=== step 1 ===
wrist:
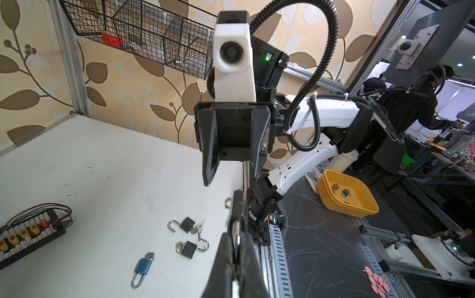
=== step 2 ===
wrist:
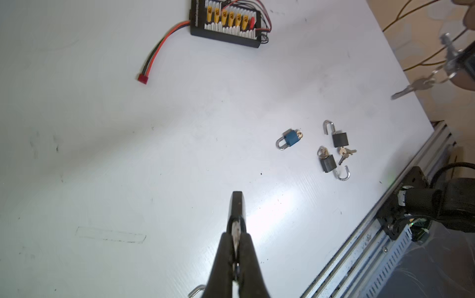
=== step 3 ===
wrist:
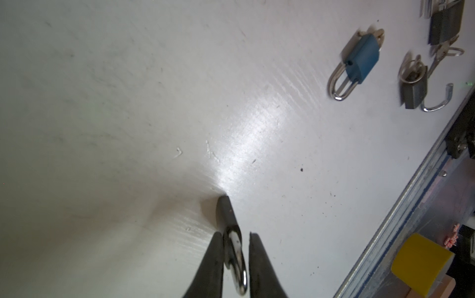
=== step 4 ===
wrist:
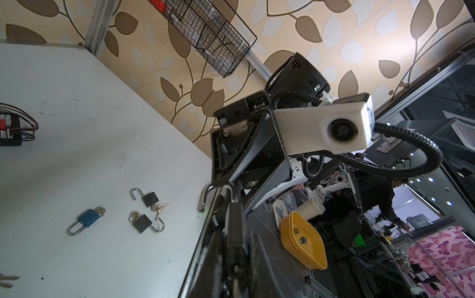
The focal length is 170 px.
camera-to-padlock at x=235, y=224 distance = 3.5 inches
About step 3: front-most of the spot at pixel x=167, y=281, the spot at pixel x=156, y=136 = the spot at pixel x=156, y=136
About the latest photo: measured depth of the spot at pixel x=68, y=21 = 22.2 inches
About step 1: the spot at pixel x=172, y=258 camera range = 15.9 inches
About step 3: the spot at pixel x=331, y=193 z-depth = 7.0 inches
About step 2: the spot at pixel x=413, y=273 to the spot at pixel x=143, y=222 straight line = 24.1 inches
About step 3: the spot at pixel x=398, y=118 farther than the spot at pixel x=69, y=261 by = 4.1 inches
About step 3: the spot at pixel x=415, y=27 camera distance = 6.3 inches
